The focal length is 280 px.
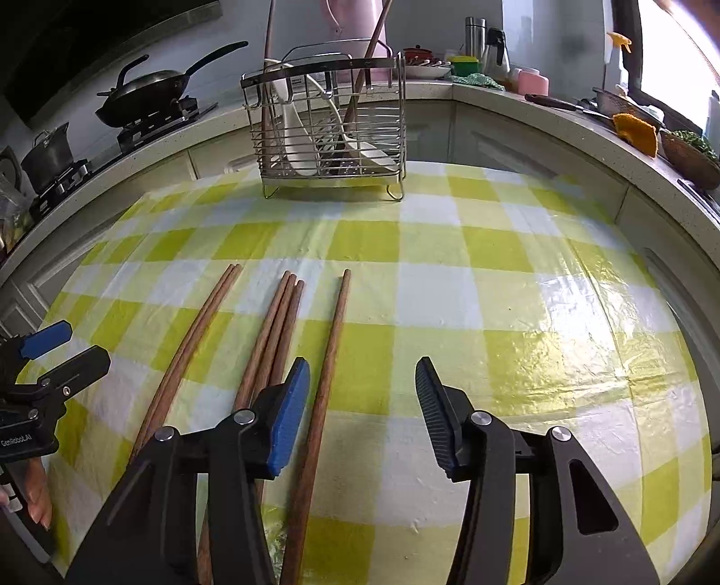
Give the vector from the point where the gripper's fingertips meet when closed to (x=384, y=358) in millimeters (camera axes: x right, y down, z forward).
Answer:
(12, -1, 27)

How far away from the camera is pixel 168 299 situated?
20.1cm

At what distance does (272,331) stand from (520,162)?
1.759 feet

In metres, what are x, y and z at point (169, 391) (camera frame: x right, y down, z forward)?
(-0.126, 0.062, 0.141)

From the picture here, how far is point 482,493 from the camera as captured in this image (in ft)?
0.154

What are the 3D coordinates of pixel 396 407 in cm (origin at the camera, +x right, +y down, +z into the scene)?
(1.8, 5.8, 13.6)

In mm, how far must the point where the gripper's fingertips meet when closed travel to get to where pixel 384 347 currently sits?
35

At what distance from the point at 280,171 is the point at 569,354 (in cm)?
31.1

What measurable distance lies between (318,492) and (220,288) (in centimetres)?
16.5

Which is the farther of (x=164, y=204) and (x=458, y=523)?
(x=164, y=204)

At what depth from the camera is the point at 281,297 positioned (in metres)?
0.189

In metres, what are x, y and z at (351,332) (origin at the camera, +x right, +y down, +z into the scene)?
(-0.006, 0.022, 0.170)

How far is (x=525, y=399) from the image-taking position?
0.425 feet

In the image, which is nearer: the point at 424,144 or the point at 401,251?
the point at 401,251

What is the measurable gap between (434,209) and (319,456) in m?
0.236

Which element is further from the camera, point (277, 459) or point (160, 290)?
point (160, 290)

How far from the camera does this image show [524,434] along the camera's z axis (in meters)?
0.070

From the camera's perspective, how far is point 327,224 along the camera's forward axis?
25.0cm

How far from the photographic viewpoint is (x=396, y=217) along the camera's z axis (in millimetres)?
252

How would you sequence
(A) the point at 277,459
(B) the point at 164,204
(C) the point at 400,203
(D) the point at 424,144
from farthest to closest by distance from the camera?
(D) the point at 424,144
(B) the point at 164,204
(C) the point at 400,203
(A) the point at 277,459

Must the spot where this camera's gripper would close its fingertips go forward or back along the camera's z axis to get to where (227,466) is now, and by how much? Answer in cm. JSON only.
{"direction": "back", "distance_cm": 7.5}

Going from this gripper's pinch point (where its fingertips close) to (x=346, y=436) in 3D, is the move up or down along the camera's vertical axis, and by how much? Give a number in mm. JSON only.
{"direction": "down", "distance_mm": 34}

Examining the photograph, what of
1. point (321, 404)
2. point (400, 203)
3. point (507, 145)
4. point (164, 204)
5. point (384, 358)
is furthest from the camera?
point (507, 145)

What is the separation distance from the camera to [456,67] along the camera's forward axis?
509 millimetres

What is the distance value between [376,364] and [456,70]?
0.765 metres

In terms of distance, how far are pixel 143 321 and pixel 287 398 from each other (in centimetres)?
19.2

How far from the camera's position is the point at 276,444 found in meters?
0.069
